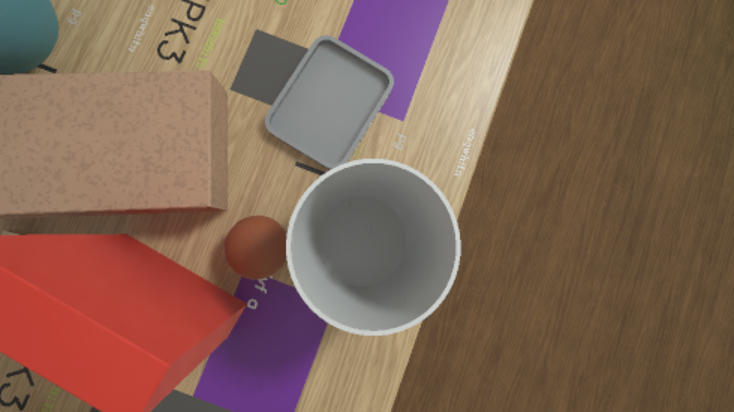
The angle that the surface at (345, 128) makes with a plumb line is 90 deg.
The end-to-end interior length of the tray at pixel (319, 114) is 8 centimeters.
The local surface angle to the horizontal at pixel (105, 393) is 0 deg.
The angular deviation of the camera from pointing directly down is 5 deg.
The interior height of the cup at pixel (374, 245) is 12 centimeters.
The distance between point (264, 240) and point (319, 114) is 10 centimeters.
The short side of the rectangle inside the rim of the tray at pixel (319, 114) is 6 centimeters.
